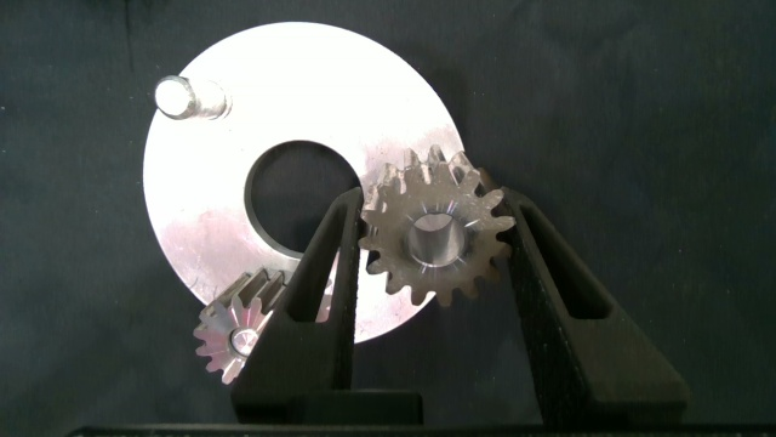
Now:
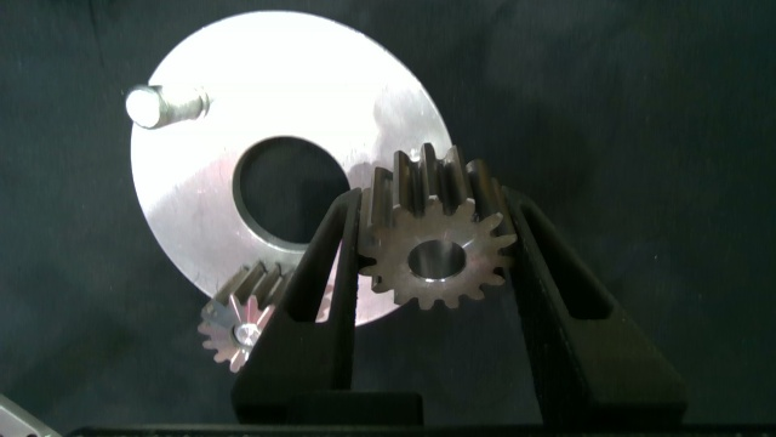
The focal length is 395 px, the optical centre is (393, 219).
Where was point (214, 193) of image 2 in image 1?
[224, 194]
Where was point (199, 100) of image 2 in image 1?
[224, 99]
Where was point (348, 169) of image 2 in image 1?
[363, 175]
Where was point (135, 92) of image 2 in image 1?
[165, 82]
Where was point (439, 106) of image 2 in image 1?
[451, 108]
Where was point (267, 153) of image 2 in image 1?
[281, 157]
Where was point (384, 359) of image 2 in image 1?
[389, 382]
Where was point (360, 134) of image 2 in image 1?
[376, 138]
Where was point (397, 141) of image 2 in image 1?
[410, 145]
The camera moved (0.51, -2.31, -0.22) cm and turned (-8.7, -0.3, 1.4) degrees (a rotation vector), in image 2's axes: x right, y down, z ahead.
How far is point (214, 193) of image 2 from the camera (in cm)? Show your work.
Match in image 1: (224, 194)
Lens distortion: small
Corrected for the turn = (224, 194) rotated by (8.7, 0.3, -1.4) degrees = (222, 137)
Disparity in y = 137 - 193 = -56 px
Pixels from centre = 137 - 219 = -82 px
Depth = (focal length * move down - pixels from centre * move ahead) / disparity = (395 * (-2.31) - (-82) * (-0.22)) / (-56) = (-912.45 - 18.04) / (-56) = -930.49 / (-56) = 16.6 cm
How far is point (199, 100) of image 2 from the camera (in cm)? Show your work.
Match in image 1: (224, 99)
Lens distortion: small
Corrected for the turn = (224, 99) rotated by (8.7, 0.3, -1.4) degrees = (213, 35)
Disparity in y = 35 - 100 = -65 px
Pixels from centre = 35 - 219 = -184 px
Depth = (focal length * move down - pixels from centre * move ahead) / disparity = (395 * (-2.31) - (-184) * (-0.22)) / (-65) = (-912.45 - 40.48) / (-65) = -952.93 / (-65) = 14.7 cm
